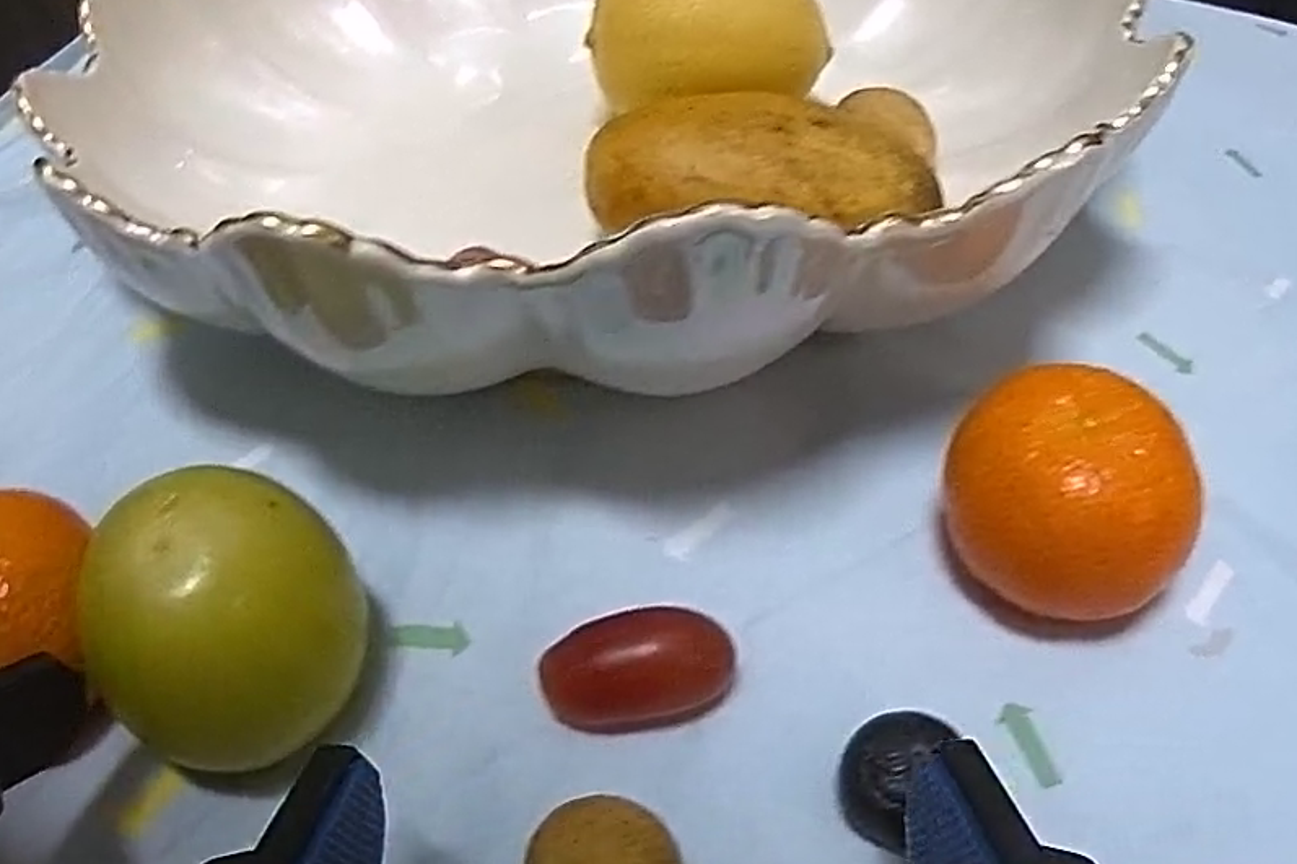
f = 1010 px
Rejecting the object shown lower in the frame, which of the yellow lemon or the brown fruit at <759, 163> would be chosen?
the yellow lemon
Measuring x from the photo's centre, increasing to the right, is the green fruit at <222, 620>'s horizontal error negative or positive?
negative
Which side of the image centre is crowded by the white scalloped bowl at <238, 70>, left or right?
left
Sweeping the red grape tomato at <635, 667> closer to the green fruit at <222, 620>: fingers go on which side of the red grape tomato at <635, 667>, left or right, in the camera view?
right
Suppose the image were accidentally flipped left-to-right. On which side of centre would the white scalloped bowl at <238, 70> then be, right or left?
right
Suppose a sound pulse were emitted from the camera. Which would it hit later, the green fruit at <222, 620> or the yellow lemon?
the yellow lemon
